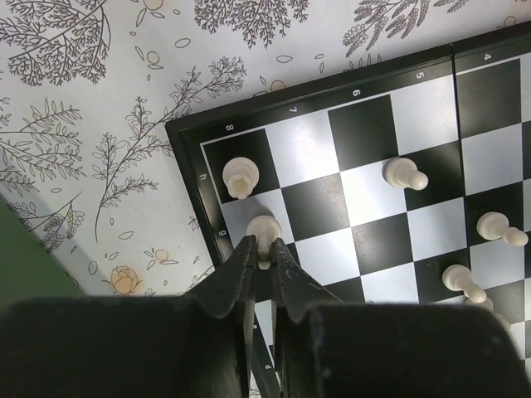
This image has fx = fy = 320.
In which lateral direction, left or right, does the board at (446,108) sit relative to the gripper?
Right
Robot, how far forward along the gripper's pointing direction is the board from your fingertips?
Roughly 5.8 cm
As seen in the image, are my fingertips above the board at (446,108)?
No
